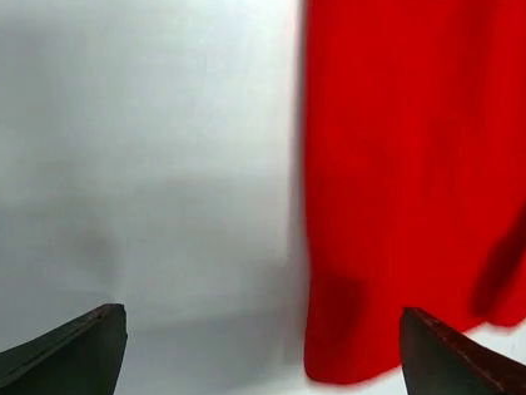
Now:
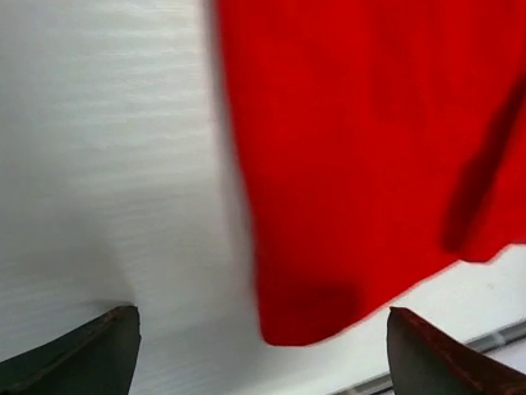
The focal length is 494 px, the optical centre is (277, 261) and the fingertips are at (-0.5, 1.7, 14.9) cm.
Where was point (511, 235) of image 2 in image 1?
out of view
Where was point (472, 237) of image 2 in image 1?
[501, 302]
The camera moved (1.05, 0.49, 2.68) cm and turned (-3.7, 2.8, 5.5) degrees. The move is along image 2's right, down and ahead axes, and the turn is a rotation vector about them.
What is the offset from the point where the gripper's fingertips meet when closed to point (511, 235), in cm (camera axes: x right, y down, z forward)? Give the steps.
Match in image 1: out of view, so can't triangulate
Depth ≈ 19.5 cm
Right of the camera = (x - centre x) * depth / focal length = (511 - 277) * 19.5 / 494 = 9.2 cm
Down from the camera = (y - centre y) * depth / focal length = (235 - 261) * 19.5 / 494 = -1.0 cm
Offset = (right, down, depth) - fingertips = (9.2, -1.0, 19.5) - (-0.5, 1.7, 14.9) = (9.7, -2.7, 4.6) cm
If I closed now, would that point be between the fingertips? no
